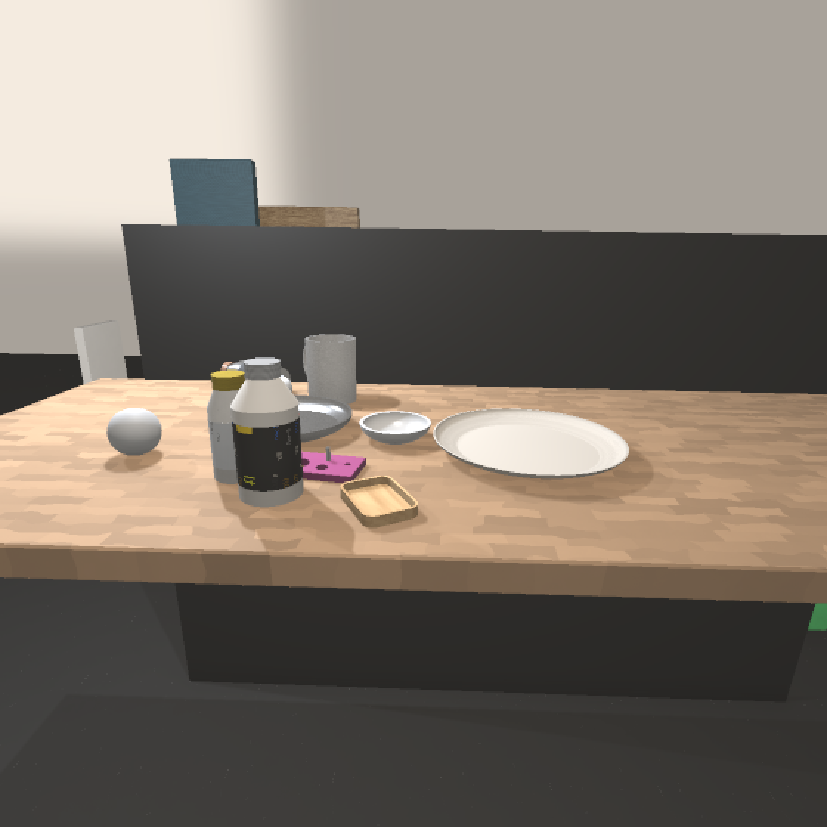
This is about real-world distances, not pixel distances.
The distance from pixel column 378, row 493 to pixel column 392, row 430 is 17.2 centimeters.
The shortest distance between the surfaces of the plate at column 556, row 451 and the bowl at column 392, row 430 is 0.5 centimeters.
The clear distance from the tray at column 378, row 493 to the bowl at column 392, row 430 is 8.7 centimeters.
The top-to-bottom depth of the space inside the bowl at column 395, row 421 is 1.8 centimeters.
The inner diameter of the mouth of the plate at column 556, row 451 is 20.9 centimeters.
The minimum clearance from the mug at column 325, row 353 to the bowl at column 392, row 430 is 11.6 centimeters.
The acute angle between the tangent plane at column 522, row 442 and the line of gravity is 90 degrees.
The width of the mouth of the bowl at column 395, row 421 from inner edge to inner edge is 7.6 centimeters.
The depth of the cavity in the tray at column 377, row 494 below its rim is 0.8 centimeters.
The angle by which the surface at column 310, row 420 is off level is 0 degrees.
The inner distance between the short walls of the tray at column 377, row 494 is 6.6 centimeters.
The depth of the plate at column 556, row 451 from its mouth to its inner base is 1.4 centimeters.
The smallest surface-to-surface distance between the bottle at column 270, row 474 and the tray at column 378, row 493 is 3.6 centimeters.
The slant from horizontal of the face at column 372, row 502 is 0 degrees.
